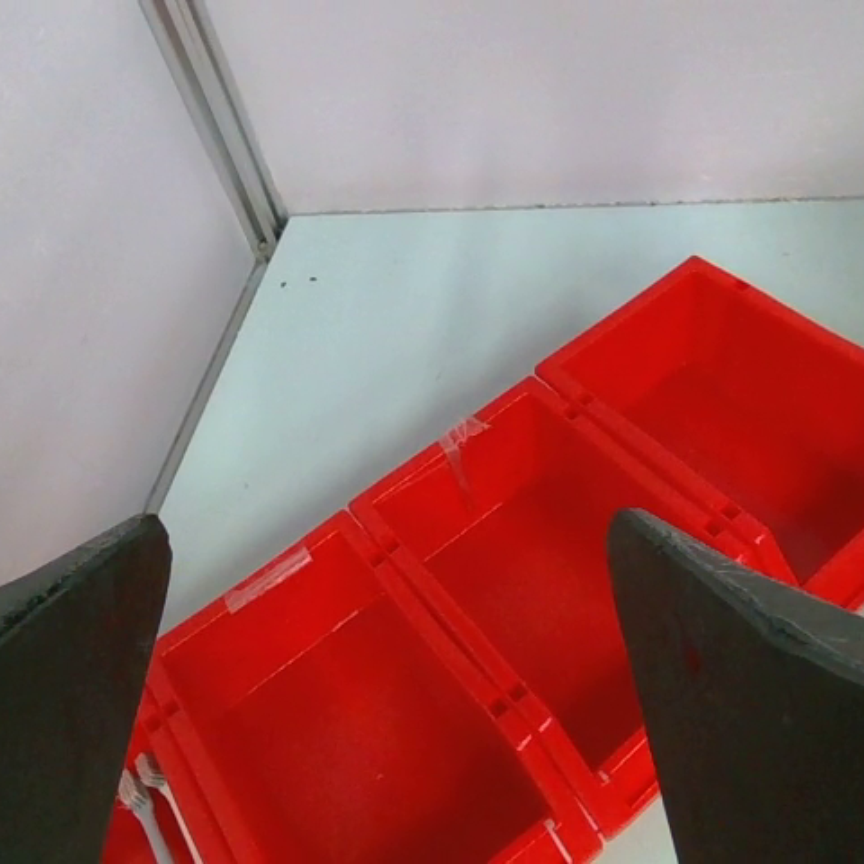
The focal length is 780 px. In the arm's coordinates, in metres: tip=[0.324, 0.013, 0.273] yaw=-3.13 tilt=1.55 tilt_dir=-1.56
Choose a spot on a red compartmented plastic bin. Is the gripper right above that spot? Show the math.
Red compartmented plastic bin: at (490, 513)
Spot straight below the gripper: (516, 827)
Offset right in the image ≈ 0.002 m
Offset up in the image ≈ 0.166 m
Image right, in the arm's axes = (cos(yaw), sin(yaw)) = (cos(-3.13), sin(-3.13)) = (-1.000, -0.012)
Image up, in the arm's axes = (-sin(yaw), cos(yaw)) = (0.012, -1.000)
Move = offset right × image right + offset up × image up = 0.002 × (-1.000, -0.012) + 0.166 × (0.012, -1.000) = (0.000, -0.166) m
Target = tip + move = (0.324, 0.013) + (0.000, -0.166) = (0.324, -0.153) m
Length of the move = √(0.000² + (-0.166)²) = 0.166 m
Lined up (within 0.02 m)? 0.166 ≥ 0.02, so no
